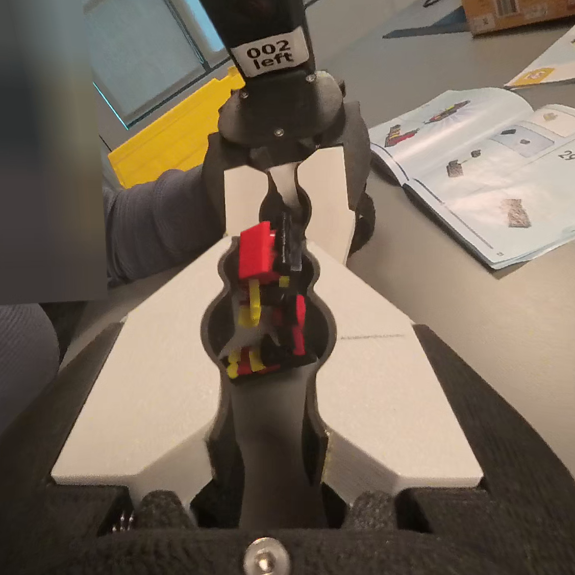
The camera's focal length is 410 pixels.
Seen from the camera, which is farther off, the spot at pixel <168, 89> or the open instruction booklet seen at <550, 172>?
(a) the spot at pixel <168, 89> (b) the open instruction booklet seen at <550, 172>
a
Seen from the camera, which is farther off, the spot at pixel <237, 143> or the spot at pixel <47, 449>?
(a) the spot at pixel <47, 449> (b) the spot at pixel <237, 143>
b
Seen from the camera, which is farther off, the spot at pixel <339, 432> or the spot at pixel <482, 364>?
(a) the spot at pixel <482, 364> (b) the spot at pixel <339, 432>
a
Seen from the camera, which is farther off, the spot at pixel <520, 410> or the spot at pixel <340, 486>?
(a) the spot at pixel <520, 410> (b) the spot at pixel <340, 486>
a
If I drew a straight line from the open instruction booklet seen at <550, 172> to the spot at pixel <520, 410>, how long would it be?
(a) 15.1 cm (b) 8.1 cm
a
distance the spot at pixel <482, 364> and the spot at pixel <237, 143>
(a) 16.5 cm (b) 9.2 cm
a
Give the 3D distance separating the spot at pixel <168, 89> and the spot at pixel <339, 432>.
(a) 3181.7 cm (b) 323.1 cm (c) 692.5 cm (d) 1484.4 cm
b
